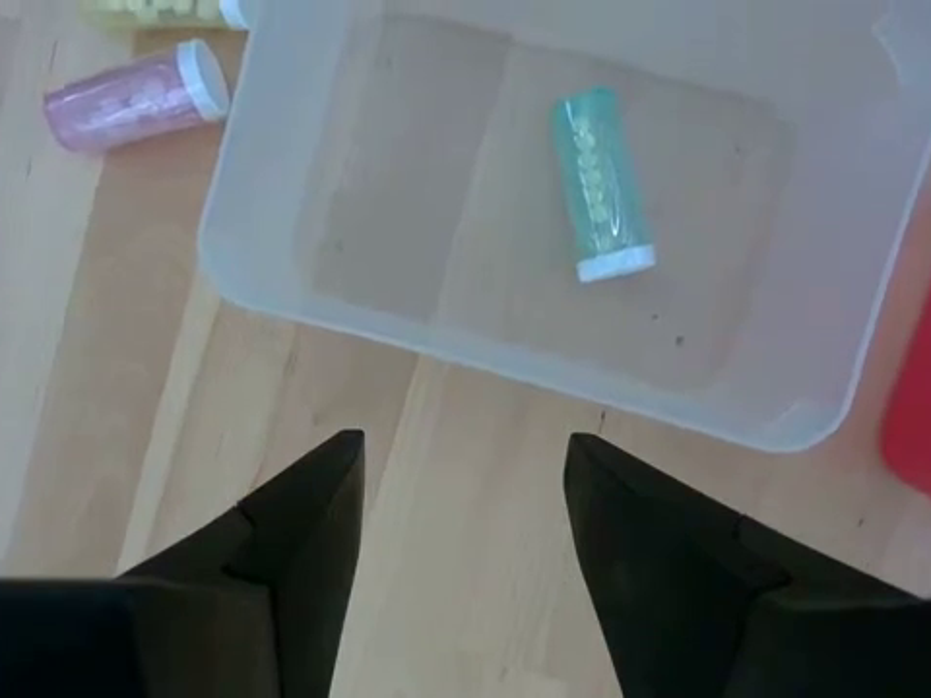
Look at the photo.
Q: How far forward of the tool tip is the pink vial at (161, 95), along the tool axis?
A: Looks like 5.8 inches.
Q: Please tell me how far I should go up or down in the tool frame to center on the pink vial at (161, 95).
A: The gripper should go 2.6 inches up.
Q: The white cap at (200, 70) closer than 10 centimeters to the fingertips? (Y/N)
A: N.
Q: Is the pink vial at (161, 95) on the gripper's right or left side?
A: Left for the pink vial at (161, 95).
